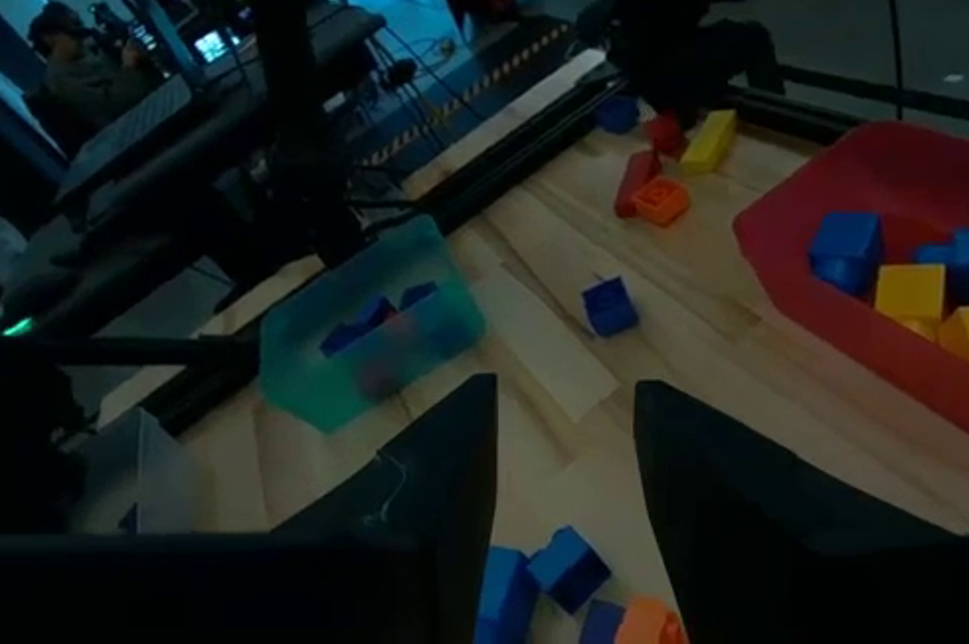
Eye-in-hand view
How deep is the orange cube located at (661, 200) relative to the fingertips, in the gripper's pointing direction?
The fingertips would come level with the orange cube located at (661, 200) after a forward move of 418 mm.
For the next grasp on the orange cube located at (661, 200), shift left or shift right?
To grasp the orange cube located at (661, 200), the jaws have to slide right.
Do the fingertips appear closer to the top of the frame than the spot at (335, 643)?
Yes.
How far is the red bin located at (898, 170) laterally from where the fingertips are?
The horizontal offset in the image from the tool tip to the red bin is 233 mm to the right.
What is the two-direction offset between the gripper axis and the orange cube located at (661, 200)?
To line the gripper up with the orange cube located at (661, 200) in its own frame, it should move 110 mm to the right and 58 mm down.
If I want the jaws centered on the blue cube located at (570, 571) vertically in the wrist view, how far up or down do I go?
To bring the jaws onto the blue cube located at (570, 571) vertically in the wrist view, the gripper should travel 190 mm down.
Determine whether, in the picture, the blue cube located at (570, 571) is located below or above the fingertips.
In the picture, the blue cube located at (570, 571) is below the fingertips.
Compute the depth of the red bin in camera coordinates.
Seen from the camera, the red bin lies at a depth of 402 mm.
